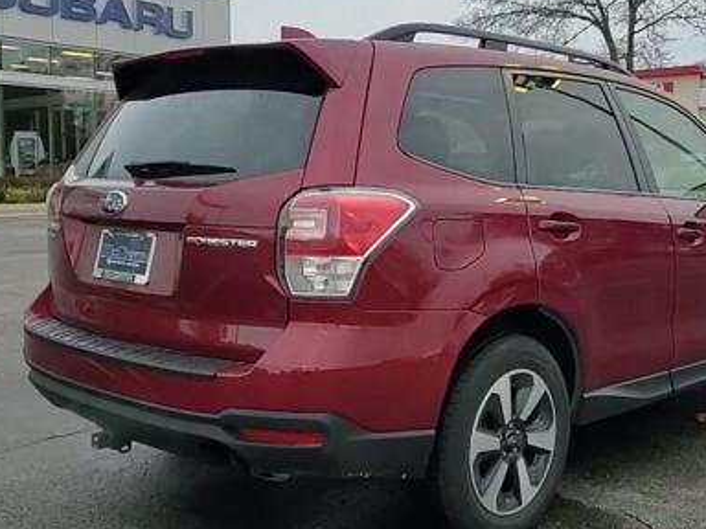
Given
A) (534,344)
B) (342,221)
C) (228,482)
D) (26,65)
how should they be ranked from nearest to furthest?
(342,221) → (534,344) → (228,482) → (26,65)

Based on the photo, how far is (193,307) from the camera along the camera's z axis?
3.07 metres

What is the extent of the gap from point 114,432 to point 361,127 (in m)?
1.35

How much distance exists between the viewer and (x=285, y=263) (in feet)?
9.50

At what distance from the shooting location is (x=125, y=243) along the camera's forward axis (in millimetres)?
3330

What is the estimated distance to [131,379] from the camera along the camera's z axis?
10.5 ft

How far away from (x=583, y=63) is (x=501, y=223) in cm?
131

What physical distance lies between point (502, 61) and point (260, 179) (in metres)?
1.20

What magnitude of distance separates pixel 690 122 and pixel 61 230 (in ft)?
10.3

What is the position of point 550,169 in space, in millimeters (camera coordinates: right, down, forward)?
(778, -373, 3588)

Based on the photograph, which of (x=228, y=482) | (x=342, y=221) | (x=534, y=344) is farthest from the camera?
(x=228, y=482)

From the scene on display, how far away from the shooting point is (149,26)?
2981cm

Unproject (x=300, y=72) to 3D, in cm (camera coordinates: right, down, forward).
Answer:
(-18, -66, 318)

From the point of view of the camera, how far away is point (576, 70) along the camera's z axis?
3.98m

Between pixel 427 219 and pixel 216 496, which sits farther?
pixel 216 496

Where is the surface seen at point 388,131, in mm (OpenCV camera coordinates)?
(120, -443, 3071)

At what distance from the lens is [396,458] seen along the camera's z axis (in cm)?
301

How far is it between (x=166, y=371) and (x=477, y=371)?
1033 mm

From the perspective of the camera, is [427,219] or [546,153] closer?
[427,219]

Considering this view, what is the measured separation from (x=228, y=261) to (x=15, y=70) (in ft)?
84.9

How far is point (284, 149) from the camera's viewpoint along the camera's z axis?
3.05 metres

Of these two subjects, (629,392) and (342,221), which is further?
(629,392)

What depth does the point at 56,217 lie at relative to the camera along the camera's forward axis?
381 centimetres
